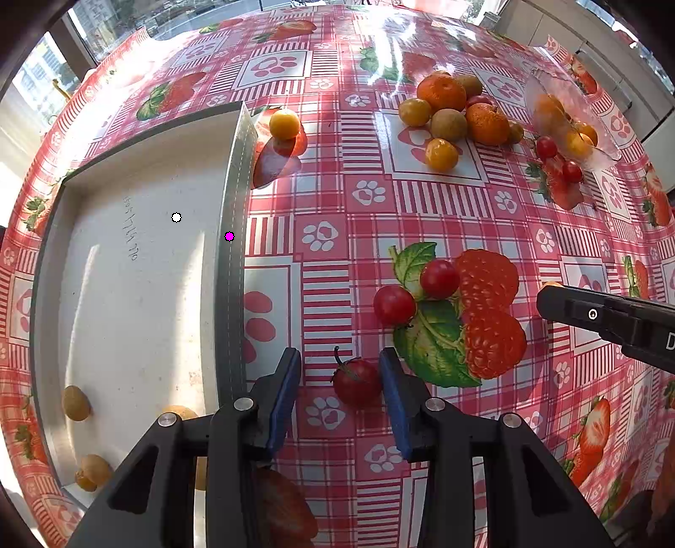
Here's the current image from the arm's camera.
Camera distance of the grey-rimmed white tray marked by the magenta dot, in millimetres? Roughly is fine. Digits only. 115
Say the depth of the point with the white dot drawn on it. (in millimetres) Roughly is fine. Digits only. 140
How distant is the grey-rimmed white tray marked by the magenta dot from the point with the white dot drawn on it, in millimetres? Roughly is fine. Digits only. 63
